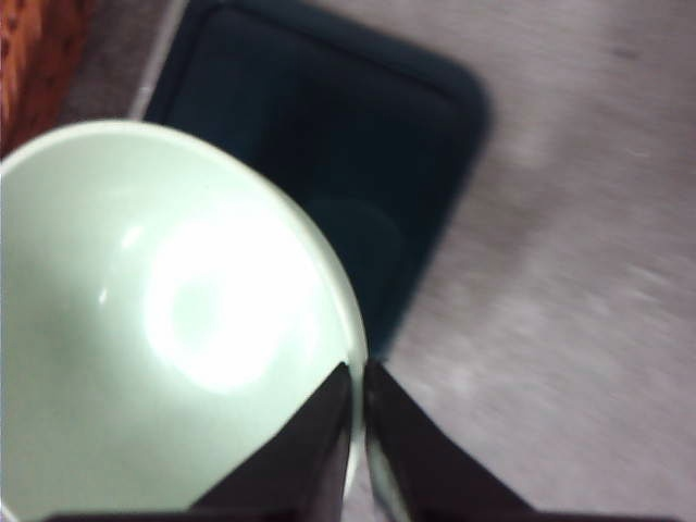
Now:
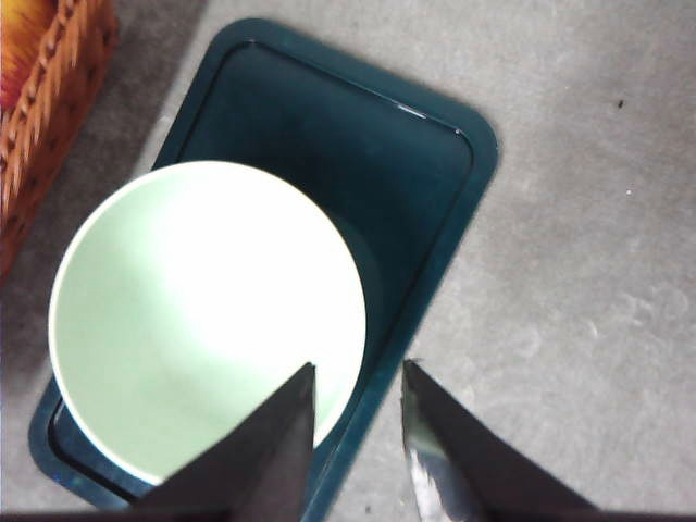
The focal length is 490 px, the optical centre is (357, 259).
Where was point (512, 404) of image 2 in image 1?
[510, 385]
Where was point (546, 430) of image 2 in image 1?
[547, 412]
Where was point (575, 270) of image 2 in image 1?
[580, 241]
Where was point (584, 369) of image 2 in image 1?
[589, 348]
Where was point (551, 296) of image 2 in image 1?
[553, 270]
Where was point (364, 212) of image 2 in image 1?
[351, 184]
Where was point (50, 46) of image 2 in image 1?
[13, 16]
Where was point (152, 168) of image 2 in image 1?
hidden
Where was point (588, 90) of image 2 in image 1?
[595, 42]
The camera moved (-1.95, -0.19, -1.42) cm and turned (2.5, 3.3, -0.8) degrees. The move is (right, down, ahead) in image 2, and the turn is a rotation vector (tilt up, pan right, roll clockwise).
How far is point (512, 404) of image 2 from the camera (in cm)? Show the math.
Same point in image 1: (510, 385)
Lens distortion: small
With the camera's turn undone = (510, 385) rotated by (-2.5, -3.3, 0.8) degrees = (479, 408)
Shift in x = 479 − 512 = -33 px
Pixels from centre = 479 − 357 = 122 px
Depth = (focal length × move right − pixels from centre × move ahead) ÷ shift = (490 × (-1.95) − 122 × (-1.42)) ÷ (-33) = (-955.5 − (-173.24)) ÷ (-33) = -782.26 ÷ (-33) = 23.7 cm
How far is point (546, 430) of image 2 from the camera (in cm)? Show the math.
Same point in image 1: (547, 412)
Lens distortion: small
With the camera's turn undone = (547, 412) rotated by (-2.5, -3.3, 0.8) degrees = (515, 435)
Shift in x = 515 − 546 = -31 px
Pixels from centre = 515 − 357 = 158 px
Depth = (focal length × move right − pixels from centre × move ahead) ÷ shift = (490 × (-1.95) − 158 × (-1.42)) ÷ (-31) = (-955.5 − (-224.36)) ÷ (-31) = -731.14 ÷ (-31) = 23.6 cm
